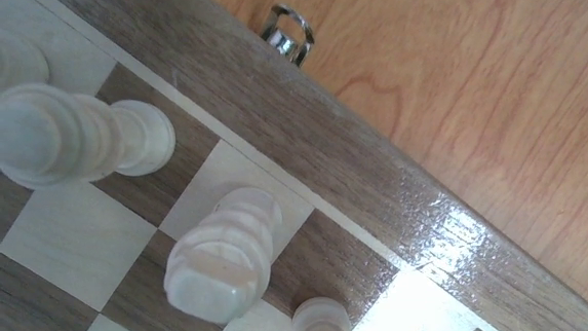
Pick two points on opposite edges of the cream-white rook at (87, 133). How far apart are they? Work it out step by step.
Actual size ≈ 1.4 cm
Opposite edges: (87, 96), (87, 180)
Apparent size = 180 - 96 = 84 px
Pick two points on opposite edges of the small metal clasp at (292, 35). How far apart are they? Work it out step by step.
Actual size ≈ 1.4 cm
Opposite edges: (268, 18), (310, 49)
Apparent size = sqrt((310 - 268)^2 + (49 - 18)^2) = 52 px
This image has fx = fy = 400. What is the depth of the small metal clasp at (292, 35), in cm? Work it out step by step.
Depth = focal length * actual size / apparent size = 400 * 1.4 / 52 = 10.8 cm
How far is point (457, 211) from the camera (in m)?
0.112
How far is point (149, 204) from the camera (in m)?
0.106
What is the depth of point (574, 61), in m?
0.130
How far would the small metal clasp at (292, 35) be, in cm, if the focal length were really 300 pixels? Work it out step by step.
Depth = focal length * actual size / apparent size = 300 * 1.4 / 52 = 8.1 cm
